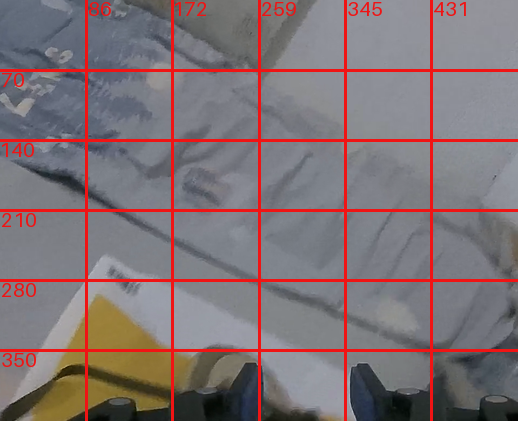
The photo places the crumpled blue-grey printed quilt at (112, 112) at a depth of 67.6 centimeters.
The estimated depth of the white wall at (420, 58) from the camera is 129.5 centimeters.
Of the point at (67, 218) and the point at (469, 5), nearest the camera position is the point at (67, 218).
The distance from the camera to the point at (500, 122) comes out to 142.8 centimeters.
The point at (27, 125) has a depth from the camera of 53.6 centimeters.
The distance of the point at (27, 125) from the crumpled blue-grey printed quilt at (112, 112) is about 17.2 centimeters.
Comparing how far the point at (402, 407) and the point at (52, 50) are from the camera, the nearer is the point at (402, 407).
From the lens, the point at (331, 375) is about 39.9 centimeters away.
